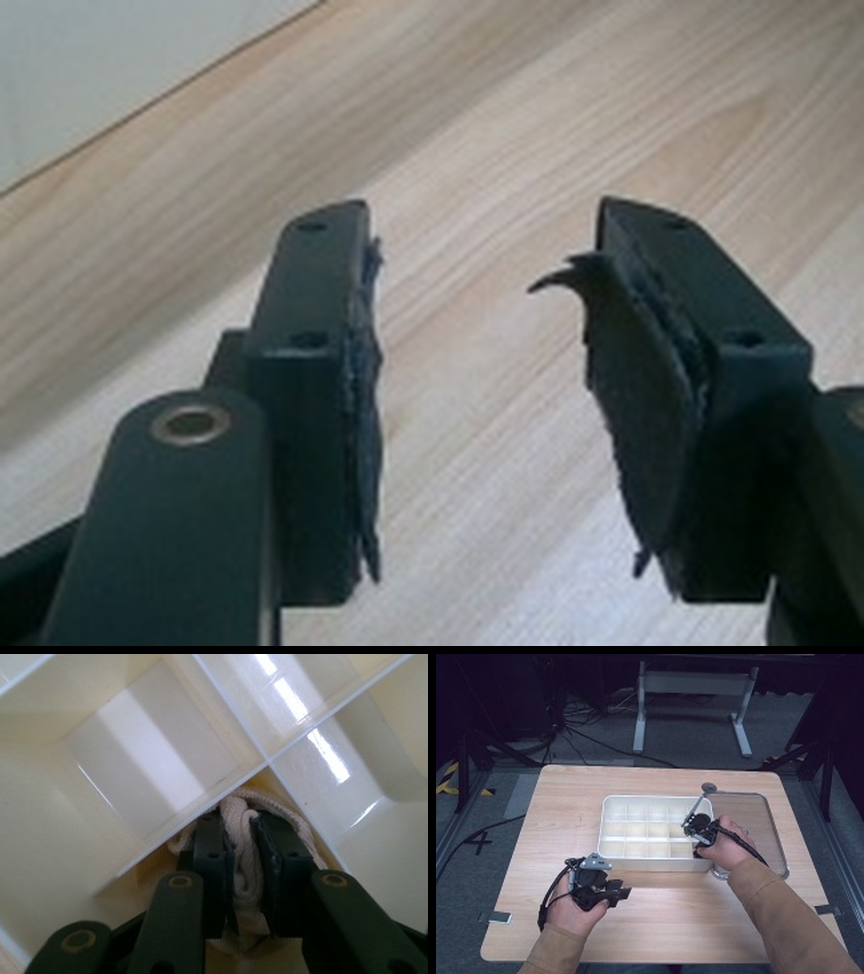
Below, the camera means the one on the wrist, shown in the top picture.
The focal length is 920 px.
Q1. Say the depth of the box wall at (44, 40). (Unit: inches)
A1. Close to 5.8 inches.

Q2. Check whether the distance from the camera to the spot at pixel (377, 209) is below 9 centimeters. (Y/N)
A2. N

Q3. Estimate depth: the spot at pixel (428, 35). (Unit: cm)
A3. Looks like 23.1 centimeters.

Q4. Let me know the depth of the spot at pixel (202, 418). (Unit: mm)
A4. 74 millimeters.

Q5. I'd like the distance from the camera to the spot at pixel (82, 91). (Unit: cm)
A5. Somewhere near 17.0 centimeters.

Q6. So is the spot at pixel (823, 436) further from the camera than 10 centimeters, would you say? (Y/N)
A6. N

